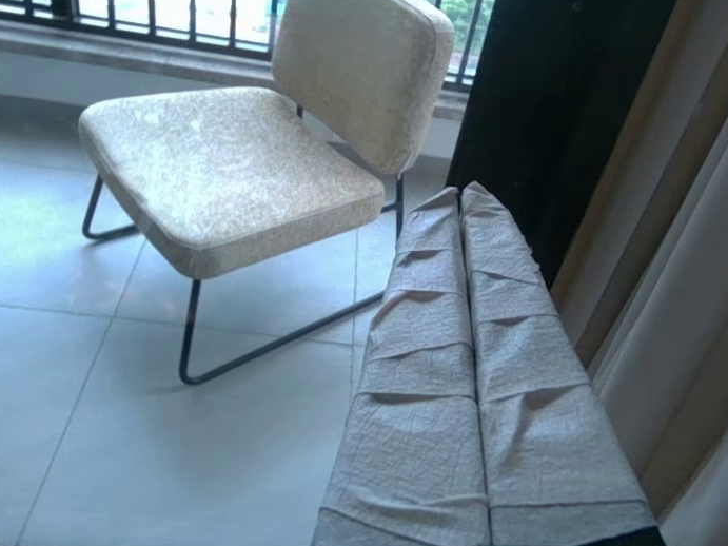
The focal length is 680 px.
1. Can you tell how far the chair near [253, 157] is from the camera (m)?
Approx. 1.55 m.
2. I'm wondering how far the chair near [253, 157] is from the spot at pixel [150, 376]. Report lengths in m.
Approx. 0.53 m.
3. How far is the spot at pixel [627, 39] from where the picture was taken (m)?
Approx. 0.53 m.
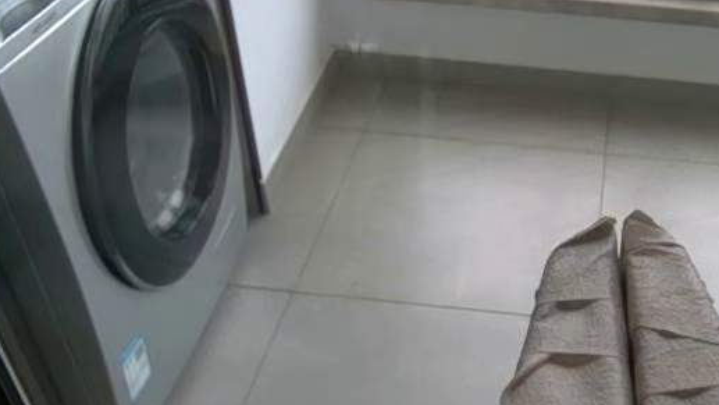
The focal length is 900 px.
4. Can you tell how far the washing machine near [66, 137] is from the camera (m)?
Approx. 1.19 m.
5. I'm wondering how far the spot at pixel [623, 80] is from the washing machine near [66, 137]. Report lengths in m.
Approx. 1.42 m.
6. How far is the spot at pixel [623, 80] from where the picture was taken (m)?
Approx. 2.18 m.
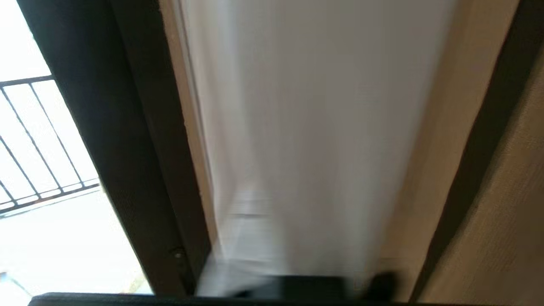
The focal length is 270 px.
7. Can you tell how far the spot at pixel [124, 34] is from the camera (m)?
Approx. 0.32 m.
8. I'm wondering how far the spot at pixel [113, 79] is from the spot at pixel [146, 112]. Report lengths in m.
Approx. 0.05 m.
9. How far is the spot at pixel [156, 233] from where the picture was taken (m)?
Approx. 0.45 m.
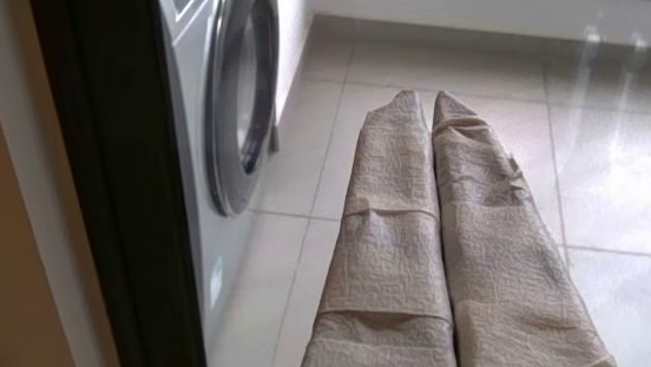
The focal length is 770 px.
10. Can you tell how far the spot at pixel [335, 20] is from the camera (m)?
Approx. 2.28 m.
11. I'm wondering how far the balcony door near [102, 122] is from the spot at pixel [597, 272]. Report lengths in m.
Approx. 1.21 m.
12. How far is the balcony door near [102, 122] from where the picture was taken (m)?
Approx. 0.77 m.
